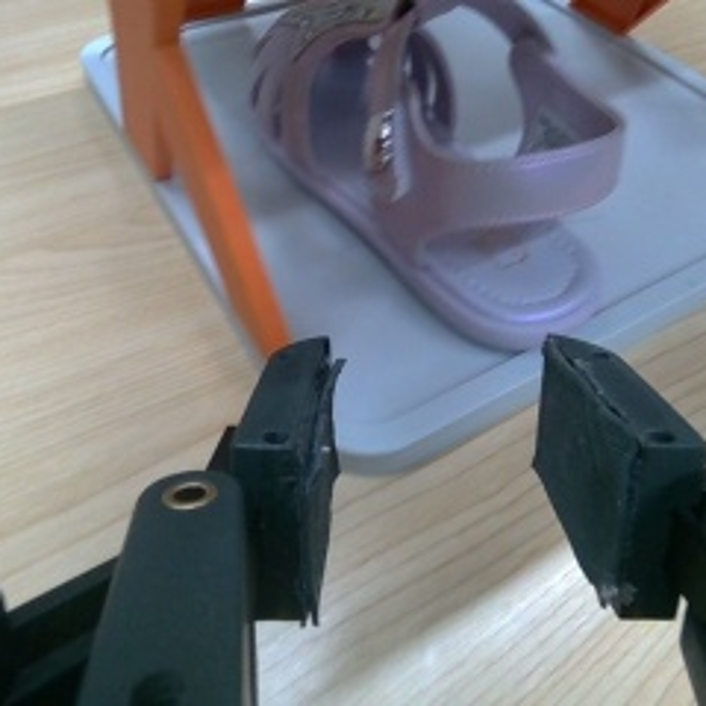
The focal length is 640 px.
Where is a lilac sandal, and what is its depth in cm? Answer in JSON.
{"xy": [454, 213], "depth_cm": 16.5}
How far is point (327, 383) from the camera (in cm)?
9.4
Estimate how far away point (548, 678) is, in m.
0.146
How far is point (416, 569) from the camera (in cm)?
16.0
